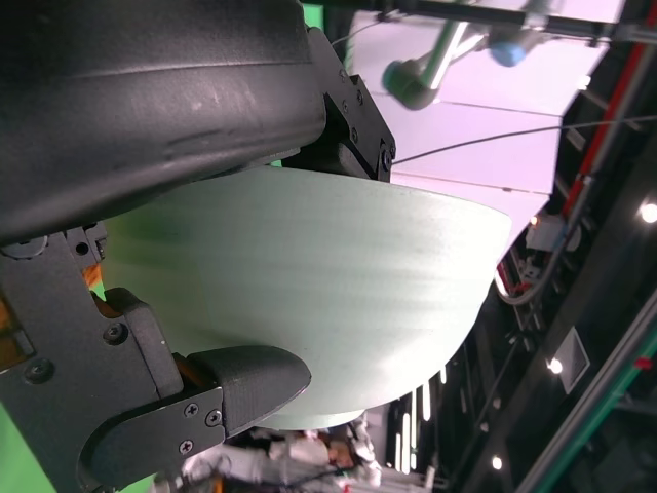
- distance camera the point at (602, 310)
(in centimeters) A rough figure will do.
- 357 centimeters from the camera.
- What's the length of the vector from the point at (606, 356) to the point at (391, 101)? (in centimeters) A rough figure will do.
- About 308 centimeters, straight-line.
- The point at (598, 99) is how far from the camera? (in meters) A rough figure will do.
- Close to 4.07 meters.
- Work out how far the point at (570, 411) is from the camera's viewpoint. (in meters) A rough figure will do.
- Depth: 3.50 meters.
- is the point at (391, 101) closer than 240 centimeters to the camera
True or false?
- True
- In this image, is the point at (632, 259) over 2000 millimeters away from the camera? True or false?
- True
